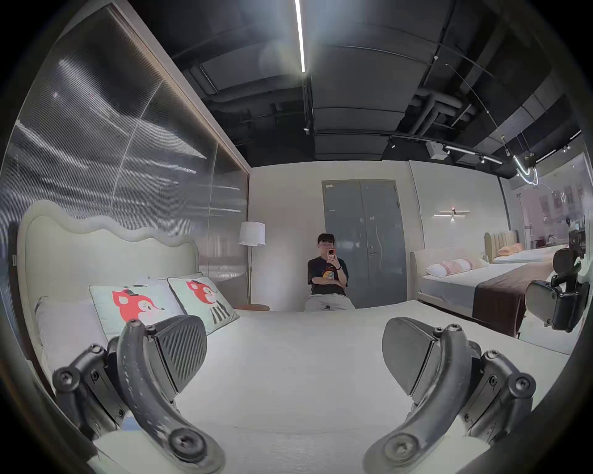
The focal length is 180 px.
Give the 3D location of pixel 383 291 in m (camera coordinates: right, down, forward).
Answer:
(1.517, 0.962, 2.734)

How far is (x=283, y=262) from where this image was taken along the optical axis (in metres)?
2.940

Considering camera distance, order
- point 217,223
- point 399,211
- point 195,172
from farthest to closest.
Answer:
point 399,211 → point 217,223 → point 195,172

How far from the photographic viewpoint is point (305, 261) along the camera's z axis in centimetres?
291.5

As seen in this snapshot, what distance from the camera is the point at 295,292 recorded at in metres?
2.851

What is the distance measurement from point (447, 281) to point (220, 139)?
11.996 feet

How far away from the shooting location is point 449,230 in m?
2.662

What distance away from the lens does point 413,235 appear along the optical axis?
2.781 meters

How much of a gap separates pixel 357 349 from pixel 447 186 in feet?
13.105

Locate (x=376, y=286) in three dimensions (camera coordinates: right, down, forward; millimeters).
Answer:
(1384, 867, 2758)

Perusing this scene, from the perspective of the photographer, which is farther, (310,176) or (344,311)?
(310,176)

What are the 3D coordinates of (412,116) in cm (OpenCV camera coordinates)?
(237.6, -247.6, 251.3)

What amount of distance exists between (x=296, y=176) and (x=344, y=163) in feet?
3.130

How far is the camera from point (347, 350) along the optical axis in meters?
0.652

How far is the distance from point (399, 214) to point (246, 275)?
115.19 inches

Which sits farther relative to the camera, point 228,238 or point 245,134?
point 245,134

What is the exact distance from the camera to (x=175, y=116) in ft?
3.819

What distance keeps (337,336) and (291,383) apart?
0.435 meters

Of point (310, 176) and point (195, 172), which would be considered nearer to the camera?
point (195, 172)

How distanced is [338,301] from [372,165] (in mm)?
2695

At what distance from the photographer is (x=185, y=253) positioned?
133.7 cm

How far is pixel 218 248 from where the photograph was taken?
203.2 centimetres

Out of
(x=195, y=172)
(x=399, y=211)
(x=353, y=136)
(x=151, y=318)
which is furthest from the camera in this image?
(x=399, y=211)
